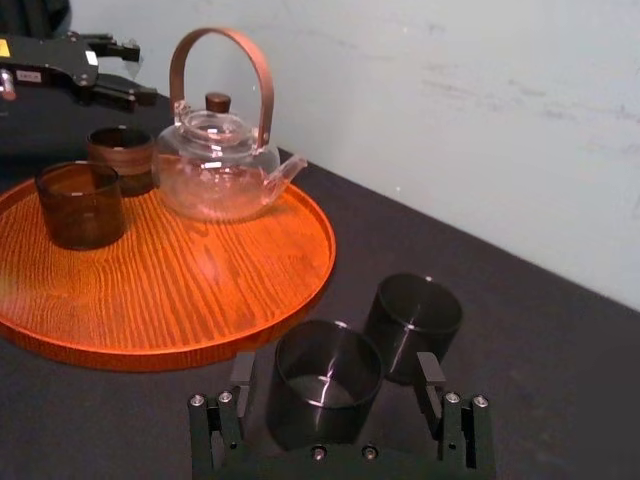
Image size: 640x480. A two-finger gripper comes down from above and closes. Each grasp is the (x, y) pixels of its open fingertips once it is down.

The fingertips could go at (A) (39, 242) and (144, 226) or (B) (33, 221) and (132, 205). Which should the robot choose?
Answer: B

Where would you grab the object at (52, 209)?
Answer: [[28, 211], [133, 200]]

